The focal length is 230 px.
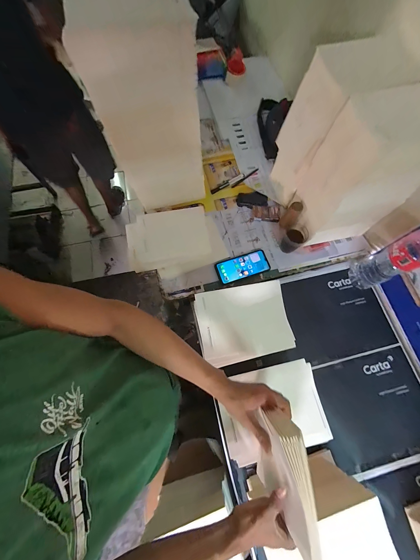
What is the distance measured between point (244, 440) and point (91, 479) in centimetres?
36.9

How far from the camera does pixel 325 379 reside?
2.281 ft

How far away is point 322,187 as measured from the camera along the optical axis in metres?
0.641

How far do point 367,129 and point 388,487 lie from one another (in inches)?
35.57

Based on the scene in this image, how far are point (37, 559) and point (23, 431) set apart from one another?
0.334 ft

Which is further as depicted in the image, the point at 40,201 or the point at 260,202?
the point at 40,201

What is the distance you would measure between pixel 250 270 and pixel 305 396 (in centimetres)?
38.1

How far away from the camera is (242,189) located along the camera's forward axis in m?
0.870

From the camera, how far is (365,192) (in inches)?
22.92

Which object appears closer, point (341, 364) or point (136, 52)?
point (136, 52)

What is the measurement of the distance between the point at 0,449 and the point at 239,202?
83.1cm

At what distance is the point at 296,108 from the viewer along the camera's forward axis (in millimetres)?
674

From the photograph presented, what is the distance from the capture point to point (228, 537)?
35.6 cm

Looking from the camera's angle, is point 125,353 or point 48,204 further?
point 48,204

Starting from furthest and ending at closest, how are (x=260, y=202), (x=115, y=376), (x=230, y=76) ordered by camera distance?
1. (x=230, y=76)
2. (x=260, y=202)
3. (x=115, y=376)

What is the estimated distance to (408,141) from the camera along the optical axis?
48.5 cm

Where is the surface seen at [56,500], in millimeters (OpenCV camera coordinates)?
(-143, 206, 212)

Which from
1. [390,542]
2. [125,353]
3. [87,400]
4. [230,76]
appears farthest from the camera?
[230,76]

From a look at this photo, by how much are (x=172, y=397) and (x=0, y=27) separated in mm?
995

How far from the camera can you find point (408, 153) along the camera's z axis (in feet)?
1.638

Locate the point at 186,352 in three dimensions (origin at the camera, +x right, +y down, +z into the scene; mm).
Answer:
(-44, 137, 428)

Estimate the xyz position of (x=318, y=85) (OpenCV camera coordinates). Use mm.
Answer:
(289, -520, 606)

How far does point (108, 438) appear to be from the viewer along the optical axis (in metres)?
0.283
